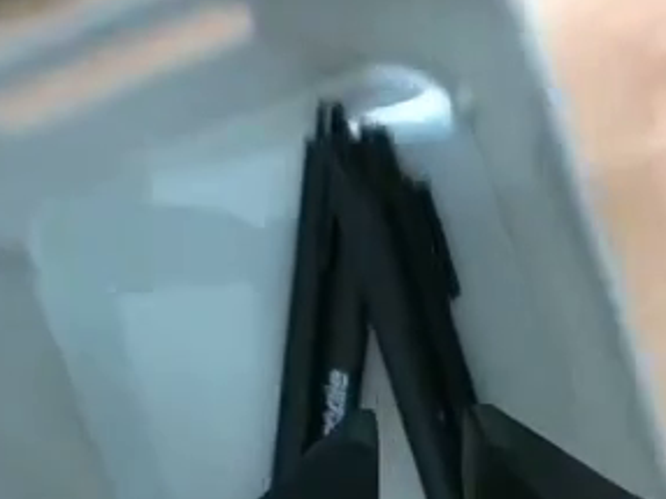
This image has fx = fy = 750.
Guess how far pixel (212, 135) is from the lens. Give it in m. From where the picture was taken, pixel (212, 135) is about 0.194m away.
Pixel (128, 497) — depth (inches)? The z-distance from the camera to pixel (128, 497) is 8.1in.
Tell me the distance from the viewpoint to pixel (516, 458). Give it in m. Relative to the camera, pixel (516, 458) sits at a depth of 0.084m.
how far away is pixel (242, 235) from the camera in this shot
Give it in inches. The z-distance from the camera to pixel (242, 235) is 7.6in.
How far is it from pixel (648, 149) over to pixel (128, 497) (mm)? The Euclidean distance from pixel (648, 149) to pixel (128, 497) measures 164mm.
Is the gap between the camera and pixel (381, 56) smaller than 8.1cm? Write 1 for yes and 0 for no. 0
